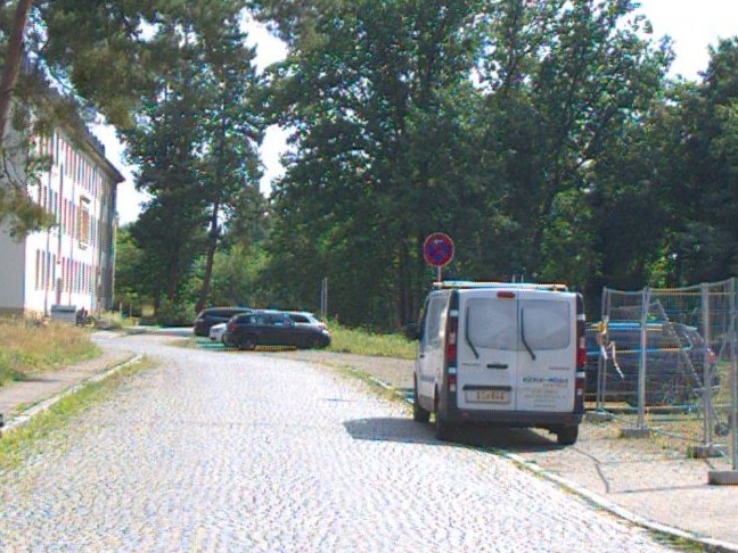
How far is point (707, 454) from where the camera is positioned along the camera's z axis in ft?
72.1

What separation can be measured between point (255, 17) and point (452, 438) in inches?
644

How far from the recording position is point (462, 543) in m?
12.5

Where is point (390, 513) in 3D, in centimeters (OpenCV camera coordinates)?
(16, 176, 1425)

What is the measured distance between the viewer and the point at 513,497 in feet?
53.0

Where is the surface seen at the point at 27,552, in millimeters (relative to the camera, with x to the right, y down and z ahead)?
(-2137, 1650, 11407)

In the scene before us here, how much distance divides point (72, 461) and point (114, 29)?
17938mm

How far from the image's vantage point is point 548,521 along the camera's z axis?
14.3 metres

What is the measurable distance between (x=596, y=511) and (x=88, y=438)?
23.9 ft

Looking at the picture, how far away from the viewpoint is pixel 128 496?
577 inches

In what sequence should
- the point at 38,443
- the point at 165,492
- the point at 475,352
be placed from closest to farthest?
the point at 165,492 → the point at 38,443 → the point at 475,352

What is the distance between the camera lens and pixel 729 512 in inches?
614

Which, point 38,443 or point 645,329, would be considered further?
point 645,329

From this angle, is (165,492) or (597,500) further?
(597,500)

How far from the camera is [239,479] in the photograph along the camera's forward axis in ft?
53.3

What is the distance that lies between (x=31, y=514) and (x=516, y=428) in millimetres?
13917

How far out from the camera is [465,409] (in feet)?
76.3

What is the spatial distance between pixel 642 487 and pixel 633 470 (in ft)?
6.26

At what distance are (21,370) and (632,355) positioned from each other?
13.4 metres

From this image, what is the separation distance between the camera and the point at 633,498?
16790mm

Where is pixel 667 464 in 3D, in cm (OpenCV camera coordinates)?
(331, 200, 2053)

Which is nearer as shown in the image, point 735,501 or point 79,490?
point 79,490

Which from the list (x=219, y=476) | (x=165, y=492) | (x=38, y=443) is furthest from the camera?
(x=38, y=443)
